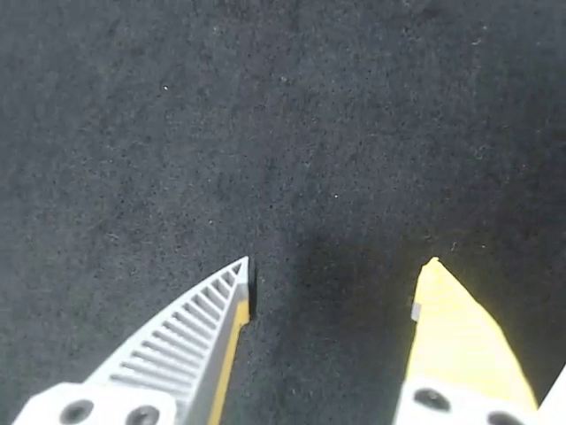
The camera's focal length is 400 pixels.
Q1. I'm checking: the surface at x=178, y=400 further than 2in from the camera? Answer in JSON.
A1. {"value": true}

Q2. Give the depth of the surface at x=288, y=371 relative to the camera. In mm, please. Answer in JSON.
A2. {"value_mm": 148}

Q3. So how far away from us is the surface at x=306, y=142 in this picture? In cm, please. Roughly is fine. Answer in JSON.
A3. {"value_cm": 15}

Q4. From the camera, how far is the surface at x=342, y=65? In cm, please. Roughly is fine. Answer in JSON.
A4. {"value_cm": 15}

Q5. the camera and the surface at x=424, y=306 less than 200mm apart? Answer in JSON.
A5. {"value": true}

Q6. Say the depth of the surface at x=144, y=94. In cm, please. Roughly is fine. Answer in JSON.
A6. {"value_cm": 15}

